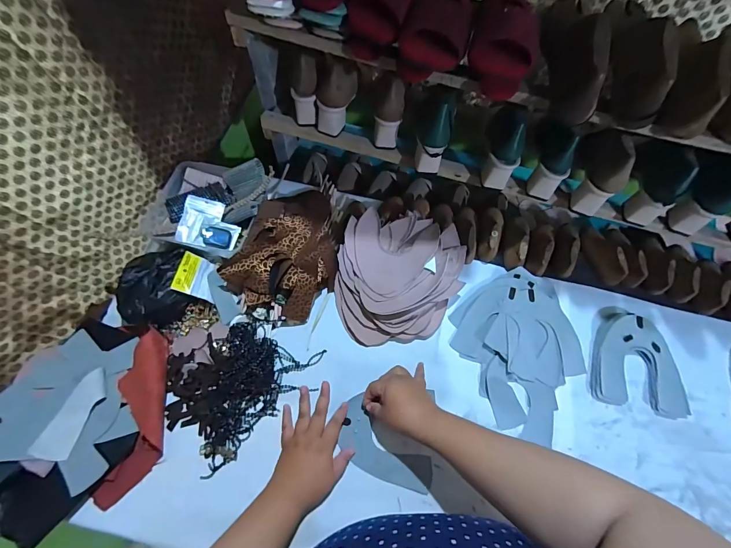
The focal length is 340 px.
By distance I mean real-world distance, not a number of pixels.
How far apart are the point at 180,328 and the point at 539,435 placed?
0.657 m

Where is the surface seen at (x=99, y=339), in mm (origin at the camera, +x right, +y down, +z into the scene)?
(-465, 115, 588)

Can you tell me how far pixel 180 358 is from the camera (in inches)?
22.86

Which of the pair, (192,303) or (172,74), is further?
(172,74)

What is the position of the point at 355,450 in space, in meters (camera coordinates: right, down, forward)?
(-0.016, 0.286, 0.547)

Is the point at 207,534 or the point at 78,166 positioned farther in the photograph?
the point at 78,166

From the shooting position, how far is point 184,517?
49.2cm

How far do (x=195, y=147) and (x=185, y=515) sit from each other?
0.774 m

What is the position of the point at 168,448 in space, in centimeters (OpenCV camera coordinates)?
(-31.1, 27.5, 53.1)

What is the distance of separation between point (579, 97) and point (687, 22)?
0.990ft

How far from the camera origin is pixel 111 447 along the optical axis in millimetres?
514

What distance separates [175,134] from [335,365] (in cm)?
63.6

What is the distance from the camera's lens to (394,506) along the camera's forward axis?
51.5 centimetres

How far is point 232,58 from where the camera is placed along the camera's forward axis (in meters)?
0.855

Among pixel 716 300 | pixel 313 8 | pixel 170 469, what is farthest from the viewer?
pixel 716 300

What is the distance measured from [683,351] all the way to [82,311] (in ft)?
3.818

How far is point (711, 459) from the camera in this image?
57.2 cm

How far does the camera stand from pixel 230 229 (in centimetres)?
67.2

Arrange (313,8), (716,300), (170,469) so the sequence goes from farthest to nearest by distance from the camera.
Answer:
(716,300), (170,469), (313,8)

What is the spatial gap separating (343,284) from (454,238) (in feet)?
0.755

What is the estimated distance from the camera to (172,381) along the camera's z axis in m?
0.571

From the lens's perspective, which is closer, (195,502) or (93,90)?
(195,502)

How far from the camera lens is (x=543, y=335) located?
640 millimetres
